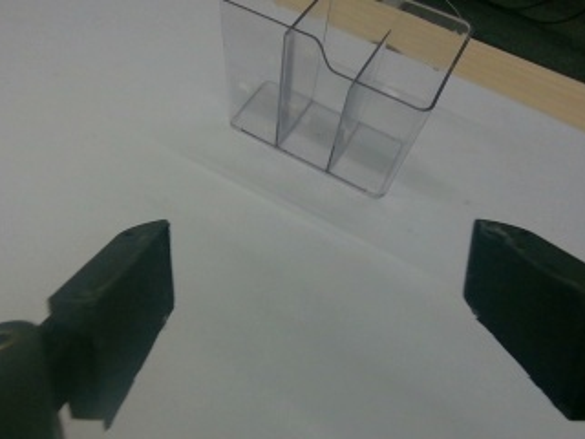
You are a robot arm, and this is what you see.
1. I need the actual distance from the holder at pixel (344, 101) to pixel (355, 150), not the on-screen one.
roughly 3.9 cm
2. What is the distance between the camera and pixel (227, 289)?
roughly 23.4 cm
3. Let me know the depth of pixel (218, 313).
roughly 22.7 cm
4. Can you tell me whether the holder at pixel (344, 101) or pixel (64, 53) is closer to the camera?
the holder at pixel (344, 101)
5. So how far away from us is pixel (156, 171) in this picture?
roughly 27.0 cm
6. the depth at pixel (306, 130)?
roughly 26.3 cm
